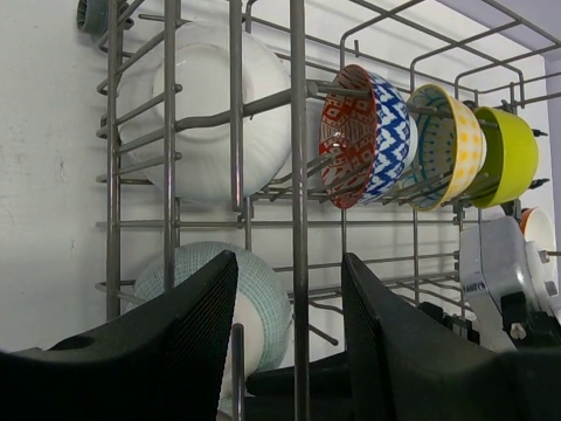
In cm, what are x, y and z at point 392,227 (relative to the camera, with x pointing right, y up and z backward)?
(12.7, -1.9, -51.6)

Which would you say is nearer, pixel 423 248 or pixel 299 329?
pixel 299 329

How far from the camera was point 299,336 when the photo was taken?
0.462ft

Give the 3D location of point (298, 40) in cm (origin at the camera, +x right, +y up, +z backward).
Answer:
(0.6, 5.4, -14.3)

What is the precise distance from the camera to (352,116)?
1.355 ft

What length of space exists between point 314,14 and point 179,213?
10.15 inches

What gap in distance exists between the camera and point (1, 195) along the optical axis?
0.305 m

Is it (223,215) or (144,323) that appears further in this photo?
(223,215)

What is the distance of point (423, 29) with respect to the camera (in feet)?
1.558

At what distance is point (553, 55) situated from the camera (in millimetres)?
818

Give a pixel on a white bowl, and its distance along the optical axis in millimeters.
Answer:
[208, 98], 254 millimeters

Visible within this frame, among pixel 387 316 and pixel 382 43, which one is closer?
pixel 387 316

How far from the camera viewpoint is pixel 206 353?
0.349ft

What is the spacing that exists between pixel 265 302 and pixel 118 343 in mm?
207

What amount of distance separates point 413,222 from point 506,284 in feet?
1.246

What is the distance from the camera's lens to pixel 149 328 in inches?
3.35

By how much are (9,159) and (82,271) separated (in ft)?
0.291

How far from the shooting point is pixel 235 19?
0.173m
